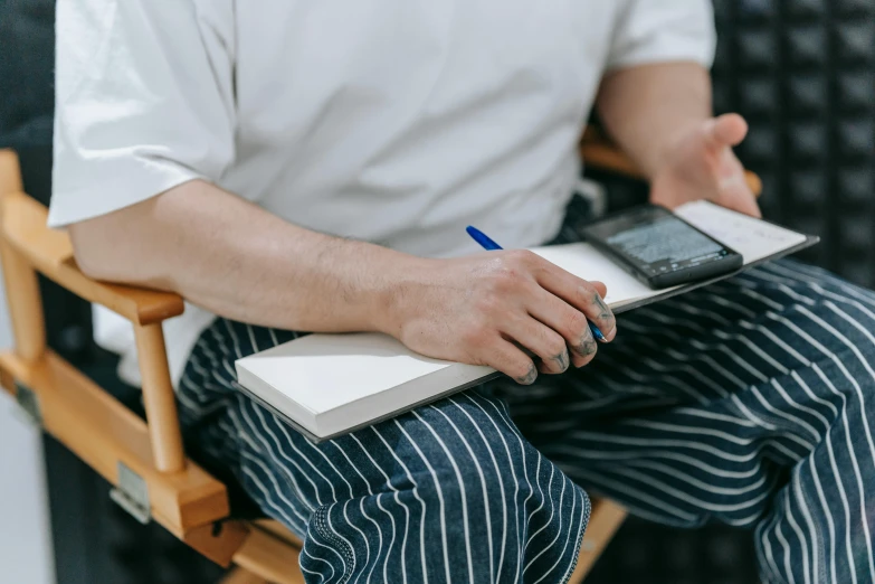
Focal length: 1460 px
Q1. Length of the white notebook (longest side)?
A1. It's 36.5 centimetres long.

Q2. Give me the depth of the blue pen.
A2. That's 99.8 centimetres.

Q3. From where this photo was taken, how far away is the white notebook?
A3. The camera is 91.1 centimetres from the white notebook.

